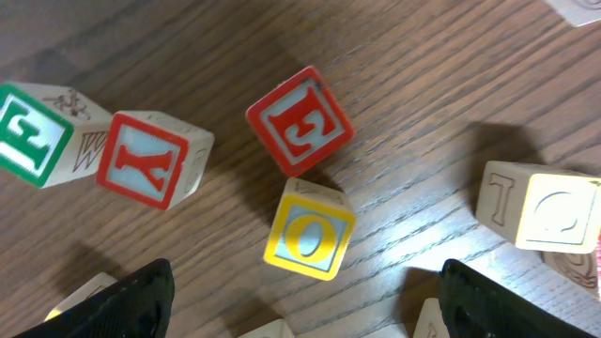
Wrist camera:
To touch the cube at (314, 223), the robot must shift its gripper 0.2 in to the right, 0.1 in up and 1.0 in forward.
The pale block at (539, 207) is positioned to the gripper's right.
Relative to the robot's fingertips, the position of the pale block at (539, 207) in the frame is higher.
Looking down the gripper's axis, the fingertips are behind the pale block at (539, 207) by 1.0 in.
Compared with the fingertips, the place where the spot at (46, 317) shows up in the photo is lower.
